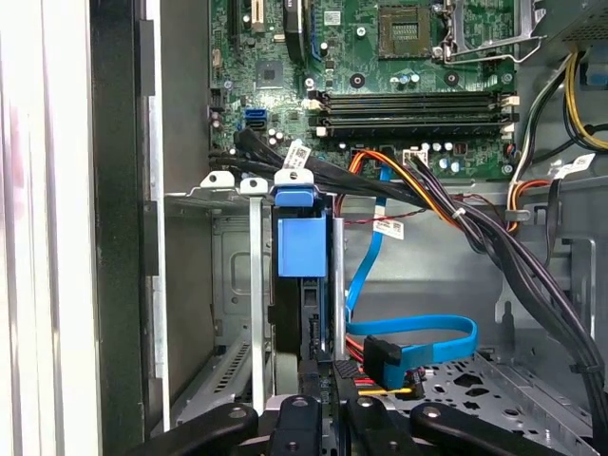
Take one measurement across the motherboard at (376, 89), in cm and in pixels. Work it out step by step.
Actual size ~ 24.2 cm
Edges: (211, 89), (514, 89)
Size in the image = 514 - 211 = 303 px
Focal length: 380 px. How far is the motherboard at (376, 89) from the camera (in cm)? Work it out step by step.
Depth = focal length * actual size / size in the image = 380 * 24.2 / 303 = 30.3 cm
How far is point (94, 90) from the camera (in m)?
0.154
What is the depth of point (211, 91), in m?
0.301
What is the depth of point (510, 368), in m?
0.296
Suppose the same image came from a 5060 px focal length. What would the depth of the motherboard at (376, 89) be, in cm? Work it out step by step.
Depth = focal length * actual size / size in the image = 5060 * 24.2 / 303 = 404.1 cm
